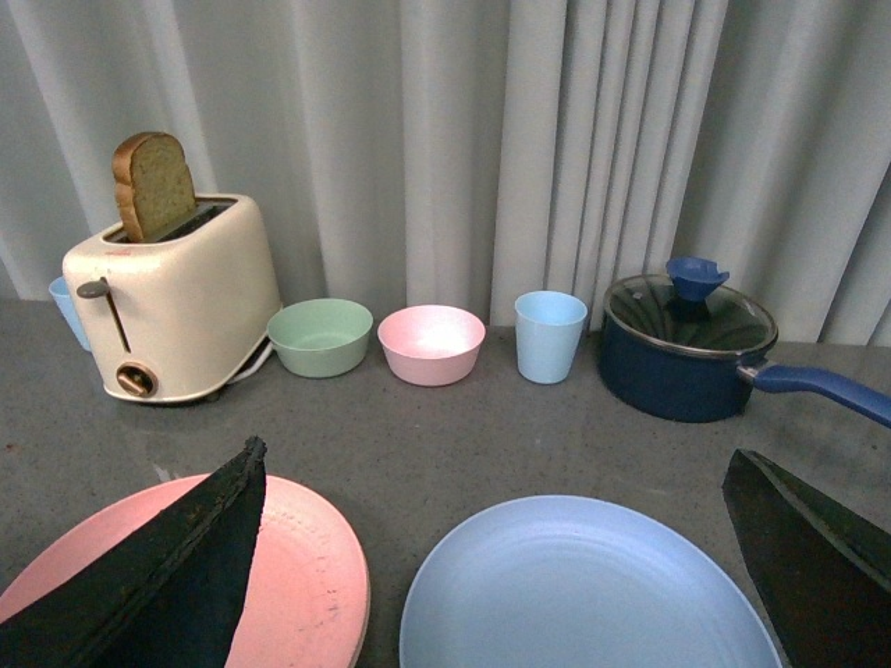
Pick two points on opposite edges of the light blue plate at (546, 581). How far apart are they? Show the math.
Actual span ~ 20.9 cm
Opposite edges: (414, 581), (732, 581)
Span in pixels = 732 - 414 = 318 px
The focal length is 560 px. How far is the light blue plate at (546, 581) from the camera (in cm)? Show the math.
Depth = focal length * actual span / span in pixels = 560 * 20.9 / 318 = 36.8 cm
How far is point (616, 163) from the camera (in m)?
0.579
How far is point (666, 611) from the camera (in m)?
0.364
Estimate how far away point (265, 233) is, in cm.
64.3
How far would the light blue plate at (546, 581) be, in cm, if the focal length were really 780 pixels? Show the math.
Depth = focal length * actual span / span in pixels = 780 * 20.9 / 318 = 51.3 cm
